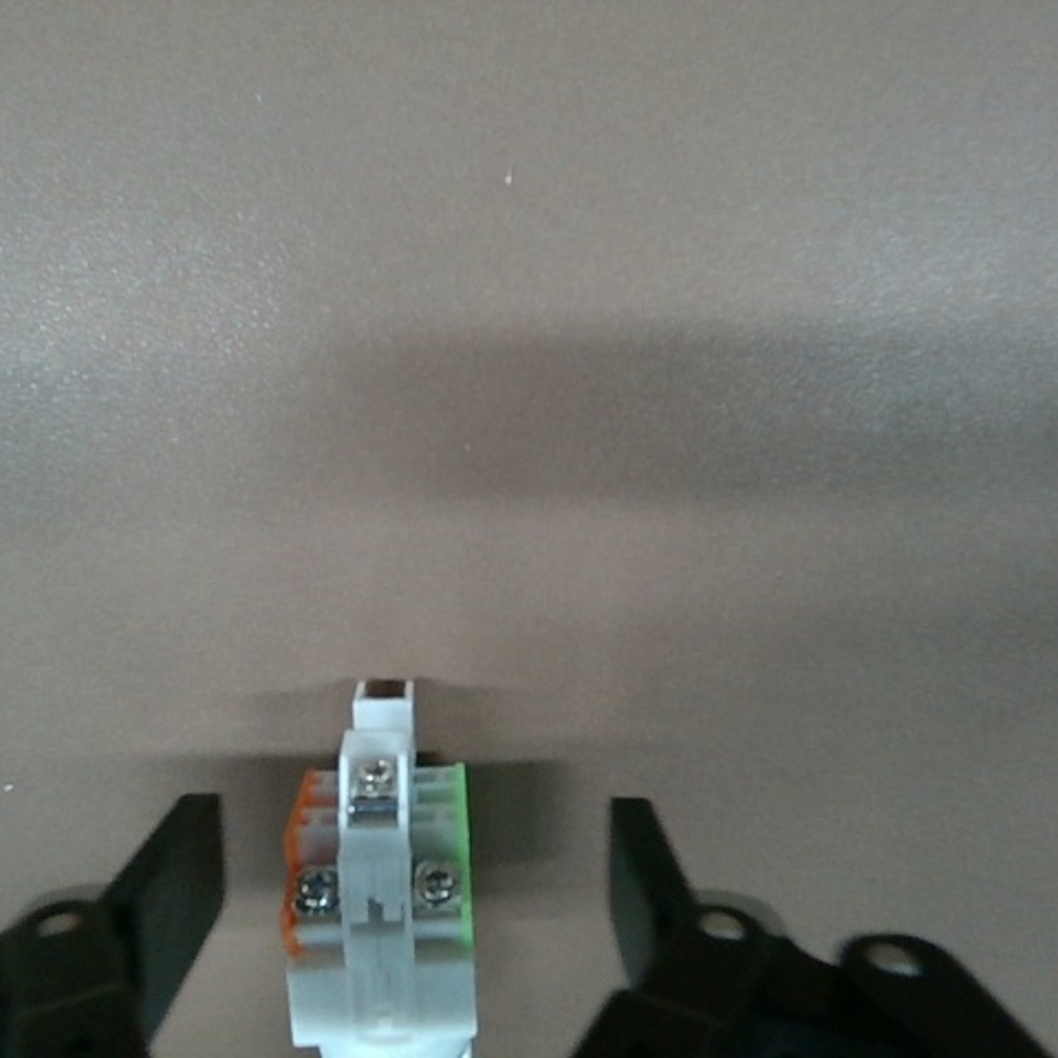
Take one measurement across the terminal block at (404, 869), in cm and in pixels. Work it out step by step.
True size: about 2.9 cm
Edge pixels: (289, 874), (468, 867)
Size in the image = sqrt((468 - 289)^2 + (874 - 867)^2) = 179 px
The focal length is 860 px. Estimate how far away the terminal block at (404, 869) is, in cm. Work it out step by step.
Depth = focal length * true size / size in the image = 860 * 2.9 / 179 = 13.9 cm
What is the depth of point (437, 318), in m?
0.150
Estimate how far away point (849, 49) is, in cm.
14.3
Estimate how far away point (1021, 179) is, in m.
0.148
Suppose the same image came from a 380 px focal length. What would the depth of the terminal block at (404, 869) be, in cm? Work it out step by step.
Depth = focal length * true size / size in the image = 380 * 2.9 / 179 = 6.2 cm
